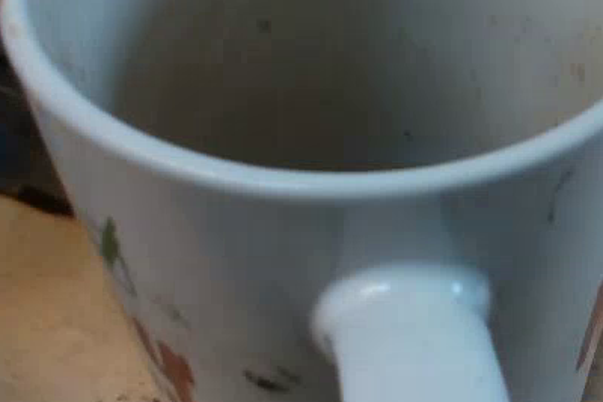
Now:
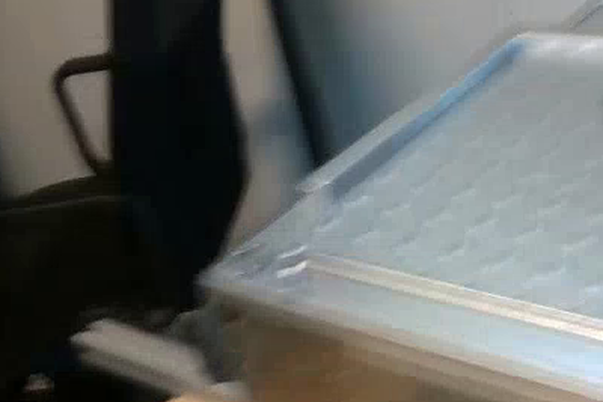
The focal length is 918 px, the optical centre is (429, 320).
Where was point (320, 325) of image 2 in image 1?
out of view
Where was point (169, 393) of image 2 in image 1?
out of view
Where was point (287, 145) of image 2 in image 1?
out of view
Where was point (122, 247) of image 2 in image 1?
out of view
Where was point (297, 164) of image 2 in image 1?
out of view
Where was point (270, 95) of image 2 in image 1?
out of view
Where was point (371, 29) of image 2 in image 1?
out of view
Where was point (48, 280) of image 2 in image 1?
out of view
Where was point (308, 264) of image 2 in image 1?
out of view
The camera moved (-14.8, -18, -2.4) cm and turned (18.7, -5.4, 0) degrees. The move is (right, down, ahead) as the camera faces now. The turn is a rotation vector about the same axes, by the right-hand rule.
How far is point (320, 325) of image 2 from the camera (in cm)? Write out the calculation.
Match in image 1: out of view, so can't triangulate
Estimated depth ≈ 29.5 cm
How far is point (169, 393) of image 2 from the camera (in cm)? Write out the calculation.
Match in image 1: out of view, so can't triangulate
Estimated depth ≈ 83.9 cm
